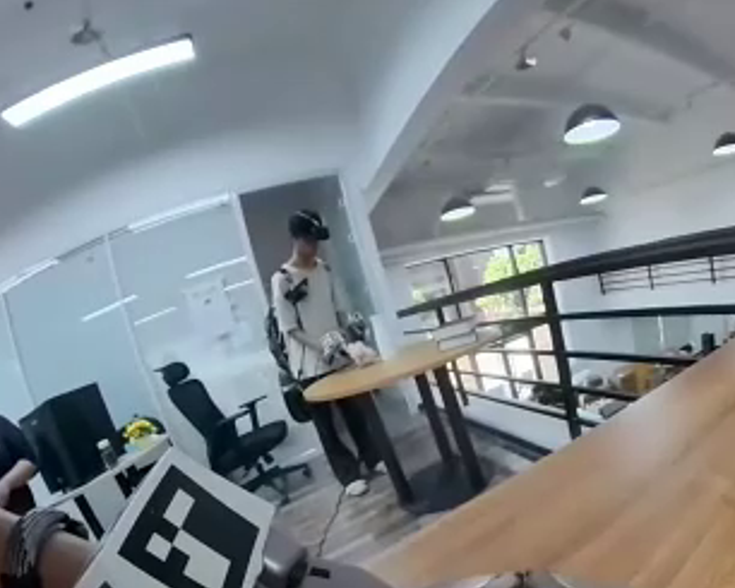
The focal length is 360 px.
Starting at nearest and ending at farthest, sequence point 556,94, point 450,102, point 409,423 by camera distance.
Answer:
point 450,102, point 409,423, point 556,94

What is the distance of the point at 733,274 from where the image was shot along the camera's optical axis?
4.331 metres

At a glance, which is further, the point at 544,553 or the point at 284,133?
the point at 284,133

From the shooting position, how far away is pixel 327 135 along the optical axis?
3.525 meters

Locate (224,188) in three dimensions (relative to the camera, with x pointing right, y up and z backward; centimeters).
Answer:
(-122.3, 90.1, -334.2)

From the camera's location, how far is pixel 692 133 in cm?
456.8

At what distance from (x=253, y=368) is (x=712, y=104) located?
7415mm

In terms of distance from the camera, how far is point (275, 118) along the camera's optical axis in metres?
3.451

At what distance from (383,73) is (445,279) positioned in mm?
4665

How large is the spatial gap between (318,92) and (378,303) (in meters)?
2.032

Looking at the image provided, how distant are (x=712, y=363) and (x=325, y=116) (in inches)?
144.89

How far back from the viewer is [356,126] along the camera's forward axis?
3.533m

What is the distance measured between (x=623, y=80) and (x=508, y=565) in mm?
5973

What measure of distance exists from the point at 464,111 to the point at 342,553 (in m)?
5.330

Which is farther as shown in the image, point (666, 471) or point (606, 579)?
point (666, 471)

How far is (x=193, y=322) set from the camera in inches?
125.34

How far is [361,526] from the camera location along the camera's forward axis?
1.715m

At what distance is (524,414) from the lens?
195.7 centimetres

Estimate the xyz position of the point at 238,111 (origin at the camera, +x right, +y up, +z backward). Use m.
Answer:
(-1.186, 1.596, -3.395)

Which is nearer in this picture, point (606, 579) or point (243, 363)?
point (606, 579)

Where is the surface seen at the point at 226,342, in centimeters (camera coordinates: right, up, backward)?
(-117.9, -35.6, -321.6)

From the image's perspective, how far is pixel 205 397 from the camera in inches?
111.74

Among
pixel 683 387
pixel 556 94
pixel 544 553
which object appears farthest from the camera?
pixel 556 94
